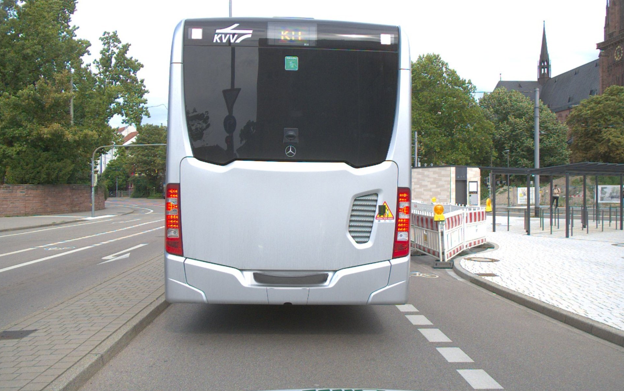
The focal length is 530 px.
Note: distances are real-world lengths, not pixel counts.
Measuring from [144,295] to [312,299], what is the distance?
306 centimetres

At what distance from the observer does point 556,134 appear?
77081 millimetres

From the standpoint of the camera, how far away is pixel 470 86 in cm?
7659

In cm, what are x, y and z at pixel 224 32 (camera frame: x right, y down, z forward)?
(-85, -150, 514)

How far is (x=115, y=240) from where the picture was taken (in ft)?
61.9

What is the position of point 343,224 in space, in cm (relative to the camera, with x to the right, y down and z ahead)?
(33, 29, 546)

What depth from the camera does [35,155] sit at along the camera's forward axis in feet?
136

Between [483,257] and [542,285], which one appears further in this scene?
[483,257]

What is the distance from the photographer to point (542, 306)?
23.5 feet

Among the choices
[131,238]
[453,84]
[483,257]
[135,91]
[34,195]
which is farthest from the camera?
[453,84]

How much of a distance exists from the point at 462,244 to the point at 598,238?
8.01 metres

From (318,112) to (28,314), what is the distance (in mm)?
4707

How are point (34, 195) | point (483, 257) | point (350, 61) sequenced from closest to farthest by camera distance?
point (350, 61), point (483, 257), point (34, 195)

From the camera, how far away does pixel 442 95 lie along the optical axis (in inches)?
3005

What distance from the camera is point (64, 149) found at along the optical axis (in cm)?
4678

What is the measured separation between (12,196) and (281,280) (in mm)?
40513

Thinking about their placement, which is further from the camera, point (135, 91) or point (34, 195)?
point (135, 91)

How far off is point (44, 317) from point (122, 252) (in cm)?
876

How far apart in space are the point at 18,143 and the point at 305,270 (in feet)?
158

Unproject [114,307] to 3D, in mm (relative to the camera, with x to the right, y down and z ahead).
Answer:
(-2442, 1313, 6552)

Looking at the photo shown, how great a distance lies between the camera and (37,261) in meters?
13.1

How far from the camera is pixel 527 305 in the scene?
24.4 ft

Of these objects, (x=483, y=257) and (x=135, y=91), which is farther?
(x=135, y=91)
